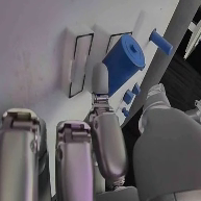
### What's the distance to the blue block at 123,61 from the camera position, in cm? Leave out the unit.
11.7

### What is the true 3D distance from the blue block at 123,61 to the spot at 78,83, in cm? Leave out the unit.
4.5

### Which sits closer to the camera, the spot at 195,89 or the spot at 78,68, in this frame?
spot at 78,68

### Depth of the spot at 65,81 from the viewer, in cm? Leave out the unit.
12.8

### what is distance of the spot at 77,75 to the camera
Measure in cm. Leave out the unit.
12.5

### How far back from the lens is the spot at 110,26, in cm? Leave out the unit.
13.8

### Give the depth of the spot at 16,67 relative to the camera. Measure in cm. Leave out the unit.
8.8

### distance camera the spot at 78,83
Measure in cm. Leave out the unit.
13.2

